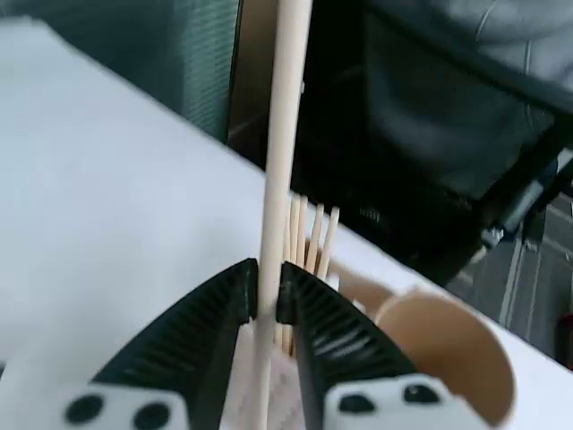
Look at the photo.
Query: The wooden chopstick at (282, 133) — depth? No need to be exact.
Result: 11 centimetres, roughly.
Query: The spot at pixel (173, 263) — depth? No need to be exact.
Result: 42 centimetres, roughly.
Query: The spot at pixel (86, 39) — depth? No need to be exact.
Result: 79 centimetres, roughly.
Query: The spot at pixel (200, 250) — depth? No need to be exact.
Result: 43 centimetres, roughly.
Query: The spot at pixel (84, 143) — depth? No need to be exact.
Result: 50 centimetres, roughly.
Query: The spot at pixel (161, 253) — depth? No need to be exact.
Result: 42 centimetres, roughly.
